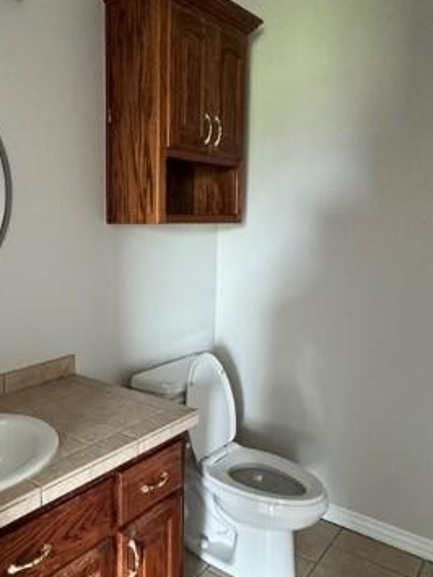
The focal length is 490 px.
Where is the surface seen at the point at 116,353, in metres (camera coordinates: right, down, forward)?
(-0.41, 0.26, 1.93)

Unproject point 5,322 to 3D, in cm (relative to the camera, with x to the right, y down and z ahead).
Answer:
(-68, 11, 147)

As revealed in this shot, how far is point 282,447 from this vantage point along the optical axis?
2.45 metres

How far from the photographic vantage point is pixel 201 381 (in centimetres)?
207

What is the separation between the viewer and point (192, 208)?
2.31m

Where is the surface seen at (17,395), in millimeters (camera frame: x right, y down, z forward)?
(-638, 342, 1467)

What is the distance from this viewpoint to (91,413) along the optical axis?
53.8 inches

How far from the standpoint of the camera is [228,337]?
2551mm

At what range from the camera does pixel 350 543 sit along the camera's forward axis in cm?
226

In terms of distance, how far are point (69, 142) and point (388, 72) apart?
1277 millimetres

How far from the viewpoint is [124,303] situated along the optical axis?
196 cm

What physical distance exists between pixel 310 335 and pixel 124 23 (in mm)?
1500

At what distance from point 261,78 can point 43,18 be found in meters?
1.11

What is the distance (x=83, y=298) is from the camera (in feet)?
5.78

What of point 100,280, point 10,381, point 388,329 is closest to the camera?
point 10,381

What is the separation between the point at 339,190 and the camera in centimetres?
222

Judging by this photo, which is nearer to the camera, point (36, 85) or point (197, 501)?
point (36, 85)

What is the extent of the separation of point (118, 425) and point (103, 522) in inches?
9.5

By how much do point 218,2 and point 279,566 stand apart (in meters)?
2.14

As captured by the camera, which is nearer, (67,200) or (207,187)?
(67,200)

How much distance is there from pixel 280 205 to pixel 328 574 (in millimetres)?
1533

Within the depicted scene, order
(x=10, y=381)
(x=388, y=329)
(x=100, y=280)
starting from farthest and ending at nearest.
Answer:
(x=388, y=329) > (x=100, y=280) > (x=10, y=381)

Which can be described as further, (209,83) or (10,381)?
(209,83)
